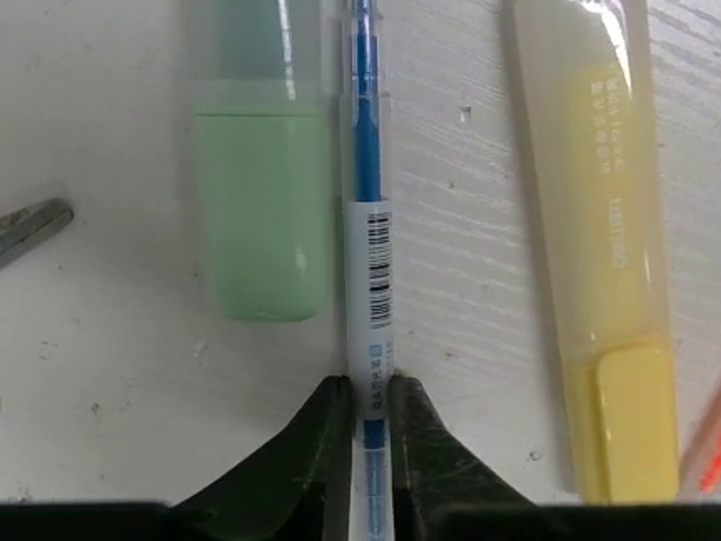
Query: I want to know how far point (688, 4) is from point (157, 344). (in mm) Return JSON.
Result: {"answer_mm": 130}
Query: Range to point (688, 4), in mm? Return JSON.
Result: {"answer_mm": 125}
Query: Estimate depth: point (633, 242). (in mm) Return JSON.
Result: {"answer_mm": 126}
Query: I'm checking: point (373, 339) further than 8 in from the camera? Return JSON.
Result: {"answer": false}
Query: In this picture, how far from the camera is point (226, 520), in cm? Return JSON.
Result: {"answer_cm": 7.0}
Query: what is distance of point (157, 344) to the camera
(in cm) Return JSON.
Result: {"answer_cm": 14.9}
